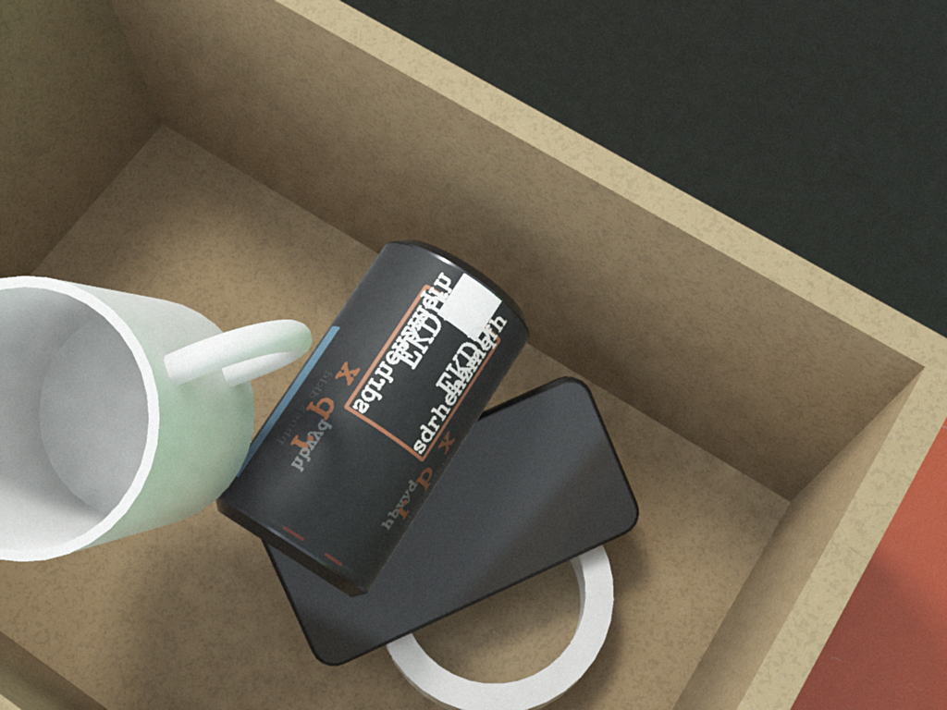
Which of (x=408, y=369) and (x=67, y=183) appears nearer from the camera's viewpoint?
(x=408, y=369)

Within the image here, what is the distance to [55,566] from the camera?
520mm

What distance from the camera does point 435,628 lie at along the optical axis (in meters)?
0.511

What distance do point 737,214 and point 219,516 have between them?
77.0 centimetres

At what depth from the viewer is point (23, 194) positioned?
0.532m

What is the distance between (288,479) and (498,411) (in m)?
0.102

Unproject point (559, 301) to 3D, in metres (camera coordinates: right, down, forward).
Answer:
(0.036, -0.022, 0.500)

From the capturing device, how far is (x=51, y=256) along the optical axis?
574 mm

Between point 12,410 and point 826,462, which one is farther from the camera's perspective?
point 826,462

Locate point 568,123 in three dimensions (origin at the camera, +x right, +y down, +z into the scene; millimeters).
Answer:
(95, -233, 1204)

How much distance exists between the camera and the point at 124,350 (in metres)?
0.427

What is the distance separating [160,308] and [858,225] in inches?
32.55

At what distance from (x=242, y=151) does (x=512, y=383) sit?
0.555 ft

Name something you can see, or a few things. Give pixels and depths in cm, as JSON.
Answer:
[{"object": "mug", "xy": [103, 411], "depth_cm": 42.7}, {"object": "can", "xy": [376, 413], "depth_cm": 41.8}]

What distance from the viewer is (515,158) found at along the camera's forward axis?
1.380 feet

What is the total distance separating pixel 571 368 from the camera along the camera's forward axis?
55.3 cm

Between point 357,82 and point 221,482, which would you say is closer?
point 221,482

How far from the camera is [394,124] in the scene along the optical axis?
1.487 feet
